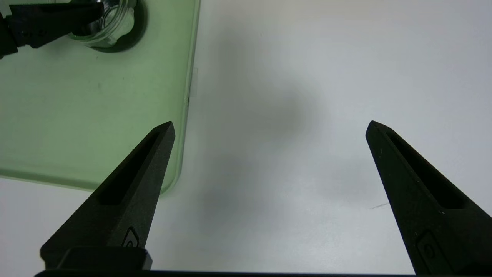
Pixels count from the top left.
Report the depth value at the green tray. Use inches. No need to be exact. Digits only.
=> 11
